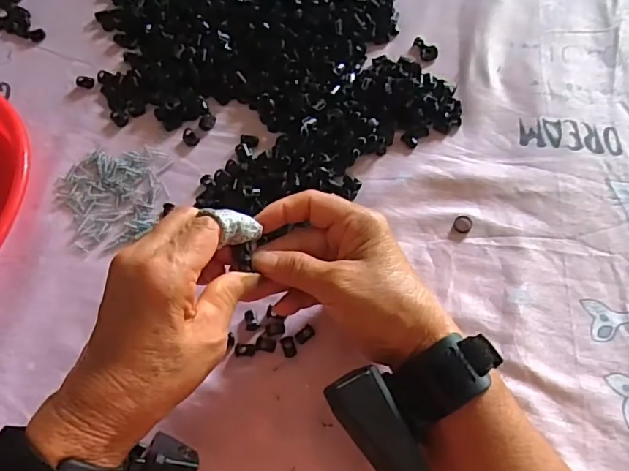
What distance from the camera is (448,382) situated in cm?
28.1

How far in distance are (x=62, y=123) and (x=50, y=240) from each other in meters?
0.120

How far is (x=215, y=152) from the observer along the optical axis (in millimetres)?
443

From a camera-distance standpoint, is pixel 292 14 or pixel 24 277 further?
pixel 292 14

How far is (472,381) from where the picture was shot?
28.1 cm

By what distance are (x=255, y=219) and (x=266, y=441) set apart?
145mm

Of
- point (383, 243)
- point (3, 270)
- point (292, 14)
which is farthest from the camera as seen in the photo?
point (292, 14)

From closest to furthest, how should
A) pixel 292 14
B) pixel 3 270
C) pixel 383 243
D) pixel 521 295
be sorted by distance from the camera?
pixel 383 243 → pixel 521 295 → pixel 3 270 → pixel 292 14

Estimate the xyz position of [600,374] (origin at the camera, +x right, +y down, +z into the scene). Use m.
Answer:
(0.191, 0.092, 0.341)

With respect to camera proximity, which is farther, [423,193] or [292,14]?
[292,14]

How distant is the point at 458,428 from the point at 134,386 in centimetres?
17.6

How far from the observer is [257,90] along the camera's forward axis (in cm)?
45.7

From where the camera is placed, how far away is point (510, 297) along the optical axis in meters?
0.366

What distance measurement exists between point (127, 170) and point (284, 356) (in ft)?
0.687

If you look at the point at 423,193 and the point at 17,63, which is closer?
the point at 423,193

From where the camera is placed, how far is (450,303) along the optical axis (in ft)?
1.203

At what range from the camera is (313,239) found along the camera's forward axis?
337 millimetres

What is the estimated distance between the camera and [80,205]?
0.422 metres

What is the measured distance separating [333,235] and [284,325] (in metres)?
0.083

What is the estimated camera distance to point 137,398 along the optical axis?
25.4 cm

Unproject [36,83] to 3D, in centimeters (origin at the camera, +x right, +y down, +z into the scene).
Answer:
(-26.5, -14.5, 48.7)

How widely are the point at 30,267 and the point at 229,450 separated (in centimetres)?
21.4

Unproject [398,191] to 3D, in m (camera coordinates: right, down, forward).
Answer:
(0.067, -0.035, 0.406)
